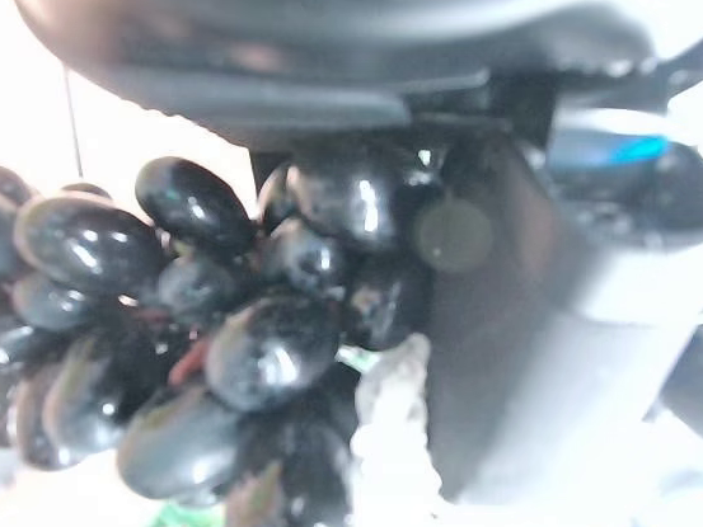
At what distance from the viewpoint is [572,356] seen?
60 mm

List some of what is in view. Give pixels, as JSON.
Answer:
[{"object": "dark grapes", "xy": [176, 337]}]

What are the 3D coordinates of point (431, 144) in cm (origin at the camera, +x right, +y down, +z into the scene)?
(1.5, -2.2, 7.2)

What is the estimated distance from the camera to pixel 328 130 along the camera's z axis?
0.07 meters

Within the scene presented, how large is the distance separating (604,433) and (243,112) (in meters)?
0.09

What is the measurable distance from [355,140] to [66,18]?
0.04 metres

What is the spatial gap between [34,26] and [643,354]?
0.346ft

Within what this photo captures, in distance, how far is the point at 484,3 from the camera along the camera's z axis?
0.05 meters

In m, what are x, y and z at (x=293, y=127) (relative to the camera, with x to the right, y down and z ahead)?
(-0.010, -0.024, 0.068)

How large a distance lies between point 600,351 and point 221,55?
7.2 cm

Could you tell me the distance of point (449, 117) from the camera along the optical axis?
6.4 centimetres

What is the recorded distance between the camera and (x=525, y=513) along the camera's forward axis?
82 mm

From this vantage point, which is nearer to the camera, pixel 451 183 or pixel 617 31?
pixel 617 31

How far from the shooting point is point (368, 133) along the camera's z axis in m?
0.07

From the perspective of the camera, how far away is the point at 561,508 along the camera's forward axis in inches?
3.32

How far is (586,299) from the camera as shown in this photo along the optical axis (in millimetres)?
54
